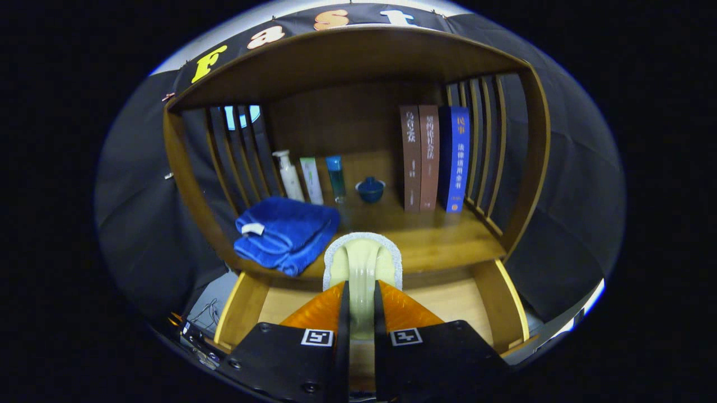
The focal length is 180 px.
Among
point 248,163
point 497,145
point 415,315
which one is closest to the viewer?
point 415,315

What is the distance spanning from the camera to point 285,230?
303 mm

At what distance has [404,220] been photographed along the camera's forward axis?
39.3 centimetres

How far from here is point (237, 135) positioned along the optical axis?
0.323m

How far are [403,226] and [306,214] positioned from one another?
20.0 cm

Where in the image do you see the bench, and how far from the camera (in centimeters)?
[443,237], 32.3 centimeters

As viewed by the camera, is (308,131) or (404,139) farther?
(308,131)

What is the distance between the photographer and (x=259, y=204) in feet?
1.187

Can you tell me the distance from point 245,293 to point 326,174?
0.435 meters

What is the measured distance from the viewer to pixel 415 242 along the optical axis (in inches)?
12.82

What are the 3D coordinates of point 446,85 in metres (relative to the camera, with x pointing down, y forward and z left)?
(-0.398, 0.355, -0.236)

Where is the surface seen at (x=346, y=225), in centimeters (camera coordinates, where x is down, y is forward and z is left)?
(4.2, 40.0, 3.5)

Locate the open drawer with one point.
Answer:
[507, 313]

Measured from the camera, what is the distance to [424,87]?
374mm

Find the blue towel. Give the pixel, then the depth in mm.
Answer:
[286,233], 296 mm

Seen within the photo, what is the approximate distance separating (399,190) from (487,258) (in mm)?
327

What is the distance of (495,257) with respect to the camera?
25.1 centimetres

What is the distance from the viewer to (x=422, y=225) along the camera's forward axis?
366 millimetres

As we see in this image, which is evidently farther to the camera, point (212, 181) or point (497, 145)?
point (212, 181)

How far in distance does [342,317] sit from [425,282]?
0.332m

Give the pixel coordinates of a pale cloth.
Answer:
[362, 258]
